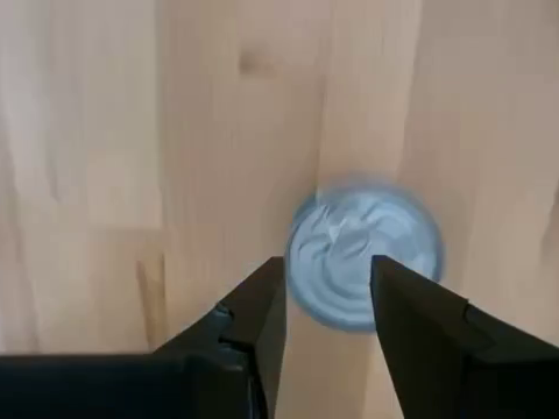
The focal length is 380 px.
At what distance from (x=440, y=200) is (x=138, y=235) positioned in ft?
0.62

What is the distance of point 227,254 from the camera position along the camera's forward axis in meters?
0.24

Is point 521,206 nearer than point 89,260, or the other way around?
point 521,206

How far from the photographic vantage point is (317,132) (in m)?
0.22

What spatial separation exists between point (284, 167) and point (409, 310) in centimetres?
15.2

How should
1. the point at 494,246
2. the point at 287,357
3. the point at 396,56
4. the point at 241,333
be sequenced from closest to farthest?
1. the point at 241,333
2. the point at 396,56
3. the point at 494,246
4. the point at 287,357

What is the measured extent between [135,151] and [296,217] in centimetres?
10.3

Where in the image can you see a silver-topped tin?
[365,251]

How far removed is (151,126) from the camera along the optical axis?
8.74 inches

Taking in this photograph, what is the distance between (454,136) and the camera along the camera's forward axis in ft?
0.69

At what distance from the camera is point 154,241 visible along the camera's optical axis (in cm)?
24.4

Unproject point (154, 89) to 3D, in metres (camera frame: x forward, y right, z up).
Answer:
(0.216, -0.071, 0.068)

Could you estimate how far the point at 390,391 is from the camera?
26.2 cm

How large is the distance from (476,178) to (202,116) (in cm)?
16.3

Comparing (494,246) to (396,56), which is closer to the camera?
(396,56)

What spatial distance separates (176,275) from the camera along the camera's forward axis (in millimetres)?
249

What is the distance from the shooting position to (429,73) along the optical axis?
7.94 inches

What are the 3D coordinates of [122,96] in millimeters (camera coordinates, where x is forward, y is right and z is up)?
(218, -89, 65)
